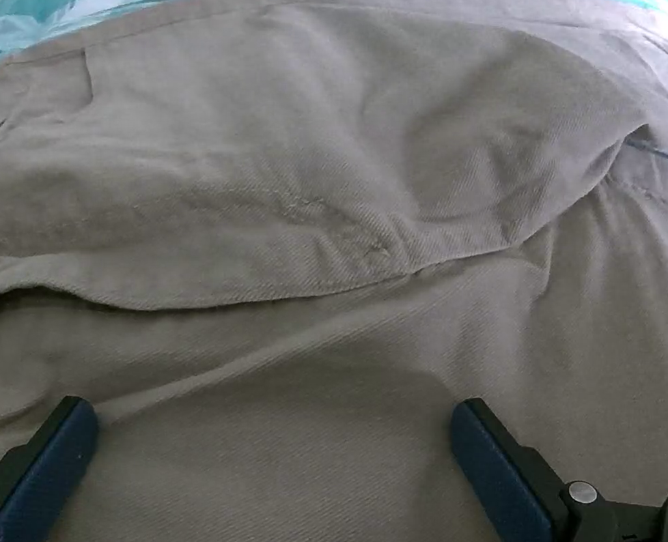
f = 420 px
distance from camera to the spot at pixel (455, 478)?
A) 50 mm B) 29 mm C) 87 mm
C) 87 mm
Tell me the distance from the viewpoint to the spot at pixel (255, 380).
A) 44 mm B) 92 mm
B) 92 mm
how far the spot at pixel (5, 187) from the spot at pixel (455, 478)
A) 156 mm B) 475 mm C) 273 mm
A) 156 mm
